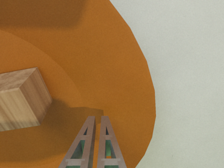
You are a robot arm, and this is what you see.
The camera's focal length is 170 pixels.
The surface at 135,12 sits 95 millimetres from the camera.
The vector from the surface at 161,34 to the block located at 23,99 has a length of 88 millimetres.
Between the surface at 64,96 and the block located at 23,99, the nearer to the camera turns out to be the block located at 23,99.
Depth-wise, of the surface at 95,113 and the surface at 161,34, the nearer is the surface at 161,34.
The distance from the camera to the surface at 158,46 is 106 millimetres.
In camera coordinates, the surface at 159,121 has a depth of 139 millimetres.
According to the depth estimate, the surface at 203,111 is 134 millimetres from the camera.
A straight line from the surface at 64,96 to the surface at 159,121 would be 80 millimetres long.
